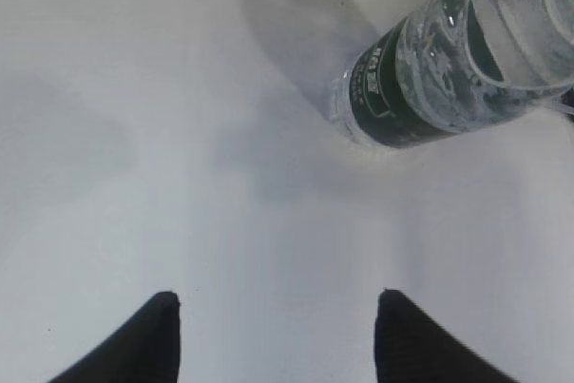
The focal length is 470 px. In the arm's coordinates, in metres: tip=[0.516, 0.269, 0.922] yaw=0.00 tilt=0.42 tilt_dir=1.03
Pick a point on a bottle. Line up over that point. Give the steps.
Bottle: pixel (475, 57)
Where the gripper would land: (216, 255)
Error right in the image ≈ 0.075 m
Error up in the image ≈ 0.082 m
Image right, in the arm's axes = (cos(yaw), sin(yaw)) = (cos(0.00), sin(0.00)) = (1.000, 0.000)
Image up, in the arm's axes = (-sin(yaw), cos(yaw)) = (0.000, 1.000)
Move = error right × image right + error up × image up = 0.075 × (1.000, 0.000) + 0.082 × (0.000, 1.000) = (0.075, 0.082) m
New position = tip + move = (0.516, 0.269) + (0.075, 0.082) = (0.591, 0.351) m
Distance to move = √(0.075² + 0.082²) = 0.111 m
Lined up already (within 0.02 m)? 0.111 ≥ 0.02, so no
